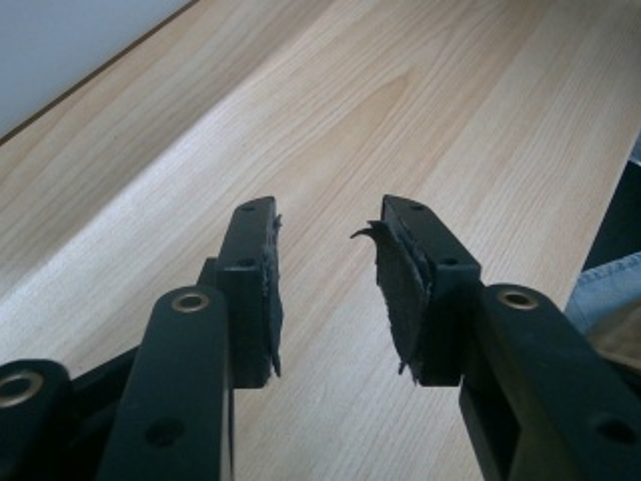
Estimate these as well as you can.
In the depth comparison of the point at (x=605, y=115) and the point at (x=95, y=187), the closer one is the point at (x=95, y=187).
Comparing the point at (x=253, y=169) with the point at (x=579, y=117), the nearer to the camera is the point at (x=253, y=169).
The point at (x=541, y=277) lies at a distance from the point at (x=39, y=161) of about 0.215 m.
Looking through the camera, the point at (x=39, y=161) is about 0.157 m away.
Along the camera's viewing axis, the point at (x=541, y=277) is 0.201 m out.
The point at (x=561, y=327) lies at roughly 0.068 m from the camera.
